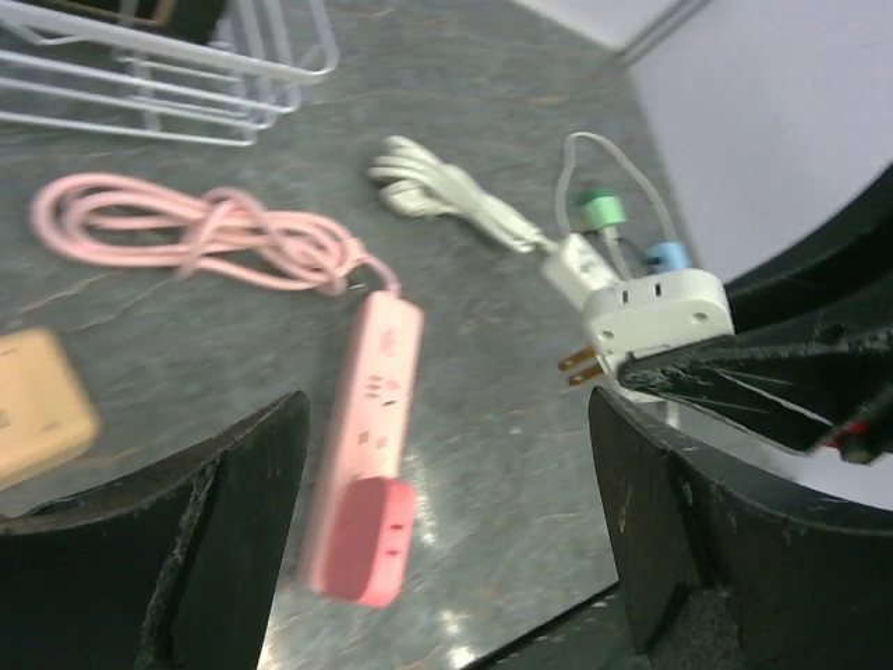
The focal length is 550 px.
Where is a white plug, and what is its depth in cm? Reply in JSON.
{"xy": [575, 268], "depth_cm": 55.1}
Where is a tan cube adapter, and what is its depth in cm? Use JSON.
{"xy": [48, 415], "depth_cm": 23.0}
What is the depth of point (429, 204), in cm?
46.4
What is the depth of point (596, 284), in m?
0.564
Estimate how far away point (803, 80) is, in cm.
73.7
